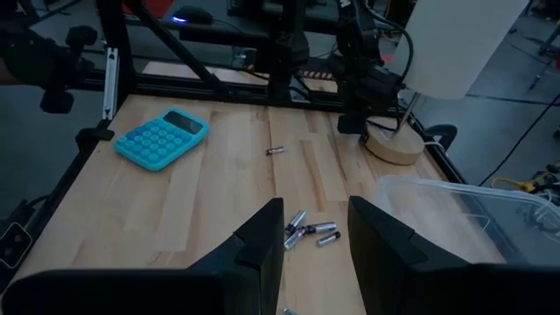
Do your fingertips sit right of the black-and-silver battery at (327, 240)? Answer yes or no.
no
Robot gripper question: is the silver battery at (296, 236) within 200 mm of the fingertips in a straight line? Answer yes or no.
no
